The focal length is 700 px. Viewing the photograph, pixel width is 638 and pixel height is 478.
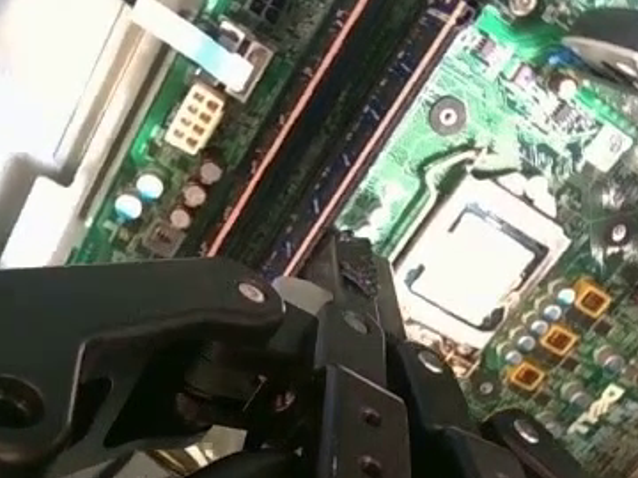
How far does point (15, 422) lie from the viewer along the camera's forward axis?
69 mm

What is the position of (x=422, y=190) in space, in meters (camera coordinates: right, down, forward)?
(0.034, -0.016, 0.234)

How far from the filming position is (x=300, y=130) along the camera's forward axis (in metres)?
0.216

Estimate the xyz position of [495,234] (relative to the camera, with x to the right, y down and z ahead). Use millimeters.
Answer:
(59, -1, 236)

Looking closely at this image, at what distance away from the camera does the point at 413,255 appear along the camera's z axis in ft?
0.785

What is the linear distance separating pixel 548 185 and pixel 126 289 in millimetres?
176

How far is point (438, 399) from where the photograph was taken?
0.111m

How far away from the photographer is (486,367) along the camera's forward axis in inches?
10.31

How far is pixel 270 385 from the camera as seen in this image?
0.109 m

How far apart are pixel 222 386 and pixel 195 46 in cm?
11.9

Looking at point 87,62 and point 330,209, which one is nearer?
point 330,209

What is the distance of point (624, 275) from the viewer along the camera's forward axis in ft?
0.822

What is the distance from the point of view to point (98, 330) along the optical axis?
84 mm

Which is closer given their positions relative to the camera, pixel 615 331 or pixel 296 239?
pixel 296 239

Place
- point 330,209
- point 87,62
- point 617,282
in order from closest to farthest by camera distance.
point 330,209 < point 87,62 < point 617,282

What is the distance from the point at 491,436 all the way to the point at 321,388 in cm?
3.5

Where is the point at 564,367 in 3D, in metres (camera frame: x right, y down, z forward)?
(0.094, 0.049, 0.265)

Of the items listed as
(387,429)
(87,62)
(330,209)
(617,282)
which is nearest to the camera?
(387,429)

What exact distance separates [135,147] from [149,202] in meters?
0.018

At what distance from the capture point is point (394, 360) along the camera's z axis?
12.1 cm
